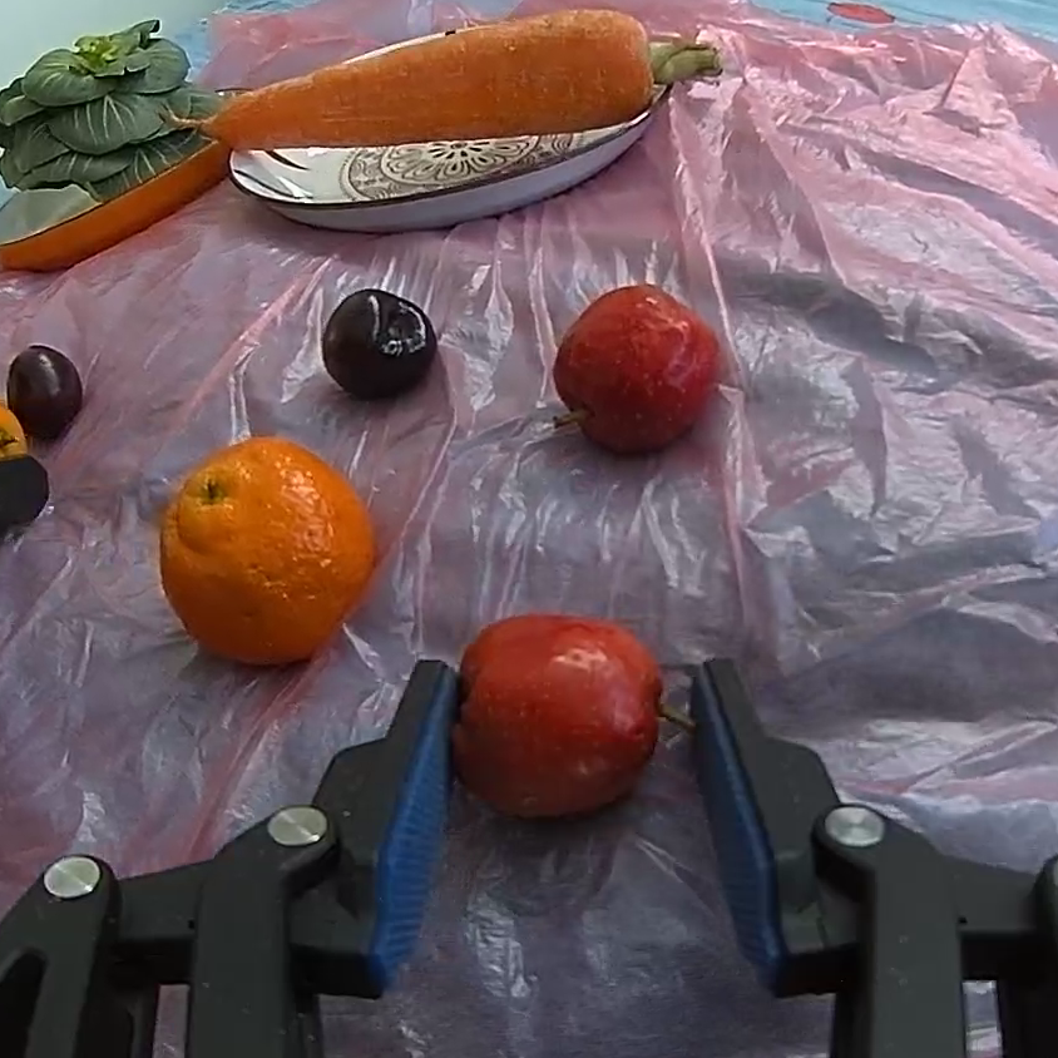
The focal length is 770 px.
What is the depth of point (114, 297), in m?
0.244
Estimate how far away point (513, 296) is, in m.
0.208
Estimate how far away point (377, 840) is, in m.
0.073
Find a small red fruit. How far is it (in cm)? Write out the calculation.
Position in the image: (557, 722)
Edges: (460, 707), (657, 727)
Apparent span = sqrt((657 - 460)^2 + (727 - 707)^2) = 198 px
True span: about 2.8 cm
Distance from the camera = focal length * true span / apparent span = 770 * 2.8 / 198 = 10.9 cm
